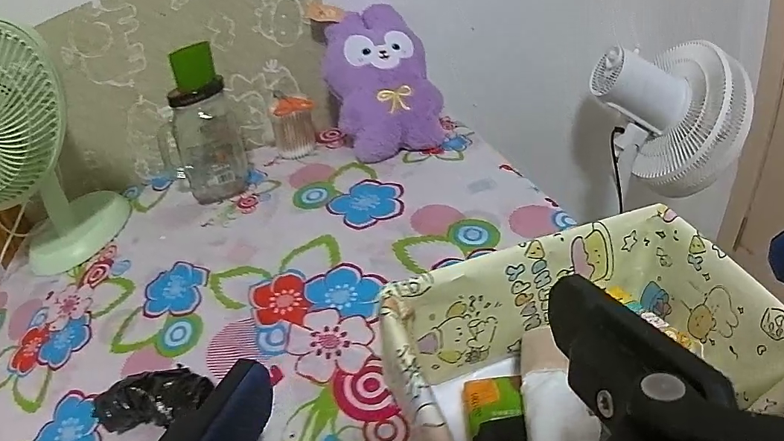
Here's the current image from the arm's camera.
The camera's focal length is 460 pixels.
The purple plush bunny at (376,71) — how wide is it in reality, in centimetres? 11.9 cm.
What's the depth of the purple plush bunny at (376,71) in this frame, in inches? 21.1 in.
